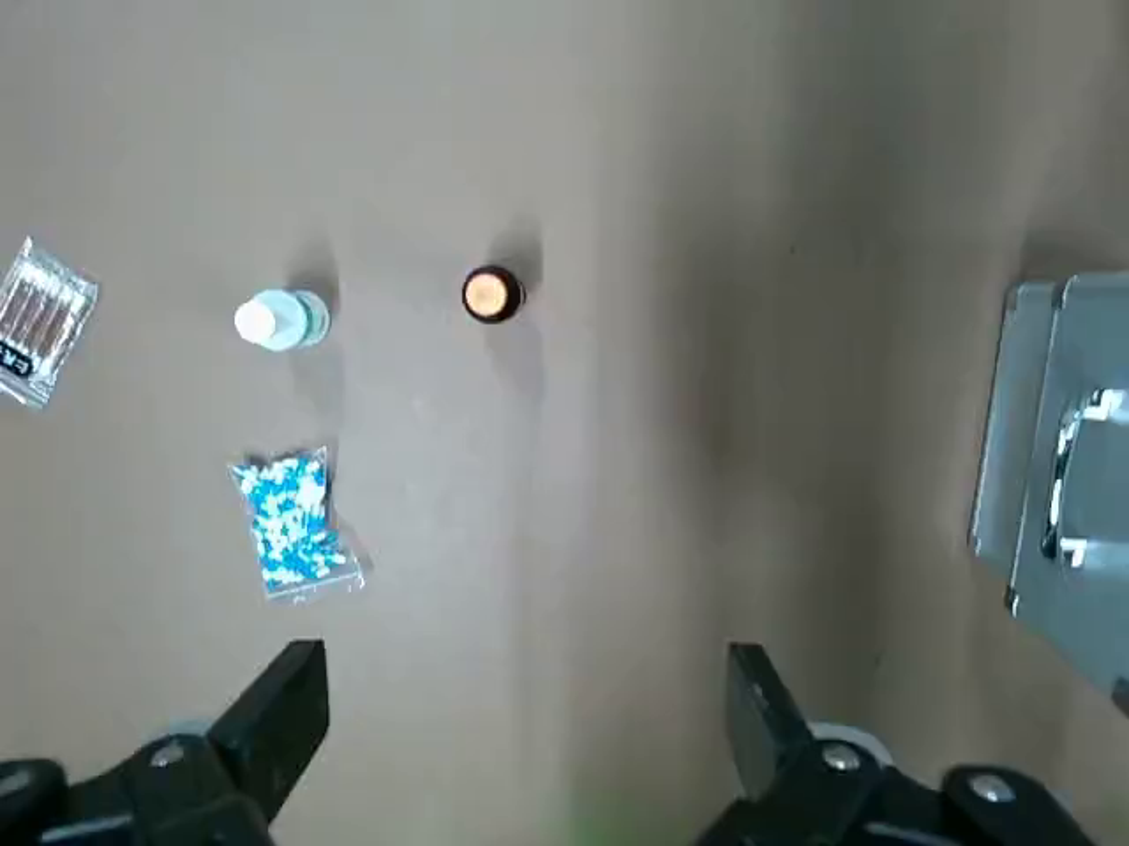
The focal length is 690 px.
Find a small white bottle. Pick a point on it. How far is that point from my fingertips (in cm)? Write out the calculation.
Where the fingertips would meet: at (531, 654), depth ≈ 15.6 cm
Small white bottle: at (279, 321), depth ≈ 50.7 cm
Forward = object depth - fingertip depth = 50.7 - 15.6 = 35.1 cm
Right of the fingertips ≈ -20.6 cm
Down from the fingertips ≈ -13.3 cm
Straight-line distance = sqrt(forward^2 + right^2 + down^2) = sqrt(35.1^2 + (-20.6)^2 + (-13.3)^2) = 42.8 cm
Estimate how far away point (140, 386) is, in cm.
60.2
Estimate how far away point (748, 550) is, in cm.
63.5
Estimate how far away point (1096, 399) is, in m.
0.412
